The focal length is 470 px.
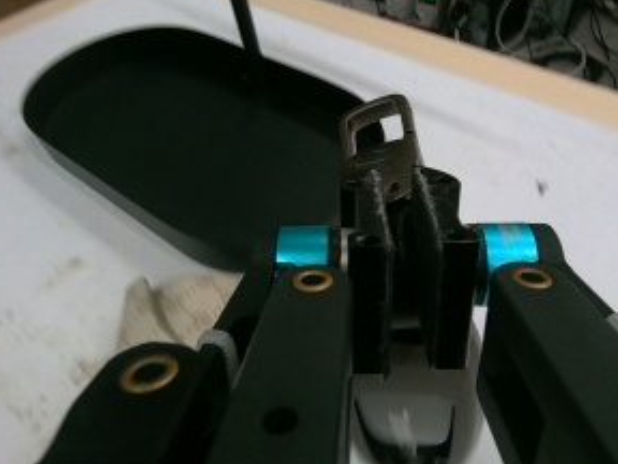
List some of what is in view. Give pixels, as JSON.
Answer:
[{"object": "dark metal clasp", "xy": [383, 138]}]

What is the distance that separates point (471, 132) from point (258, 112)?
0.16 metres

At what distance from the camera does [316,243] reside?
0.10m

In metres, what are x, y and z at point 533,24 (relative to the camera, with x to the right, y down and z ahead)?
(0.741, -0.686, 1.467)

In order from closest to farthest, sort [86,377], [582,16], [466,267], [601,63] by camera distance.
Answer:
[466,267]
[86,377]
[601,63]
[582,16]

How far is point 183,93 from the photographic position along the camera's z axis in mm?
398

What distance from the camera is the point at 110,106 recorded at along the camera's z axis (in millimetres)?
399

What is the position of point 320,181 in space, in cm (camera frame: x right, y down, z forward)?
(0.9, -3.4, 31.2)

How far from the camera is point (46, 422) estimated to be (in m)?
0.24

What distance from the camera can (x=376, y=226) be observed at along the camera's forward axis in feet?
0.30

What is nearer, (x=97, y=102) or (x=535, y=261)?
(x=535, y=261)

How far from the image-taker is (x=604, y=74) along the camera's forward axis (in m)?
1.36

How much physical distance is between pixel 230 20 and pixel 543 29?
1398mm

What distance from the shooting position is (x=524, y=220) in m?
0.28

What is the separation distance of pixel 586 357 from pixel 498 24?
1633mm

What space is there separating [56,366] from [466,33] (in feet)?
5.24

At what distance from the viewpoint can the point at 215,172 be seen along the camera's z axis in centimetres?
33.2

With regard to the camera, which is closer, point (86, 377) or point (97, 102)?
point (86, 377)
